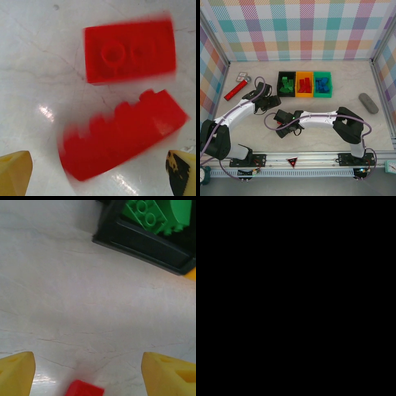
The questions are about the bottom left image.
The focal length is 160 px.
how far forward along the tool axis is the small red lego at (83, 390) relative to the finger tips It's 0.047 m.
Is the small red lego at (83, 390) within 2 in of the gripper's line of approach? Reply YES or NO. NO
